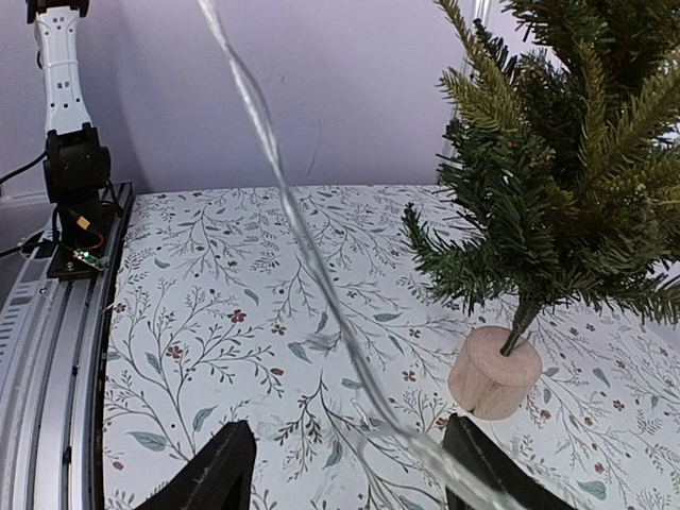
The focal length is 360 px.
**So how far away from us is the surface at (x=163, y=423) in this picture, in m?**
About 0.232 meters.

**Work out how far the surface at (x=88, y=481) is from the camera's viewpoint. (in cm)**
About 17.4 centimeters.

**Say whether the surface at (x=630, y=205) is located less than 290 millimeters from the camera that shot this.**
Yes.

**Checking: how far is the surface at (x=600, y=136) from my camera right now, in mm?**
About 139 millimeters.

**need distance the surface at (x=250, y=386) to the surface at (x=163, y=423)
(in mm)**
About 80 millimeters.

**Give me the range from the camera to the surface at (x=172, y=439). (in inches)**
About 8.8 inches.

